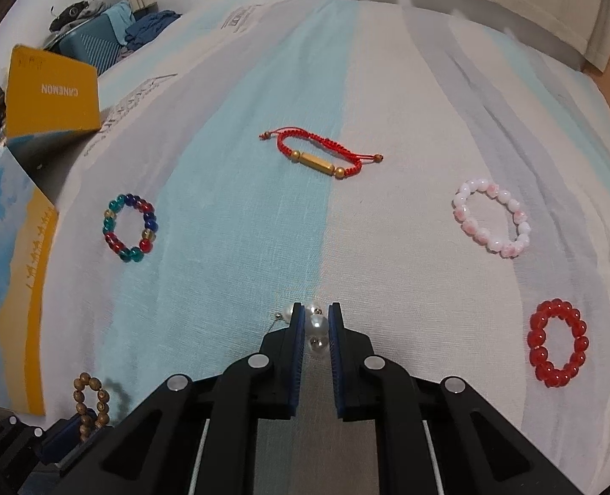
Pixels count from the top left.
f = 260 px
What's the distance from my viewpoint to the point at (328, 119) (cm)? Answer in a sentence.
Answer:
Along the camera's viewing axis, the point at (328, 119) is 24.3 cm out.
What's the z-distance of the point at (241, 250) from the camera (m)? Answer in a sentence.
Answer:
Measured from the camera, the point at (241, 250) is 0.169 m away.
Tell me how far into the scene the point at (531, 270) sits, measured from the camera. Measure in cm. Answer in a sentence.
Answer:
The point at (531, 270) lies at roughly 14.8 cm from the camera.
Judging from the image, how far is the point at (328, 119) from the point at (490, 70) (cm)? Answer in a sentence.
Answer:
Measured point to point, the point at (328, 119) and the point at (490, 70) are 50.3 cm apart.
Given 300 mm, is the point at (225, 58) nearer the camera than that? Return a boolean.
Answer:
false
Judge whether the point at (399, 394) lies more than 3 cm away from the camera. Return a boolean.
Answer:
true
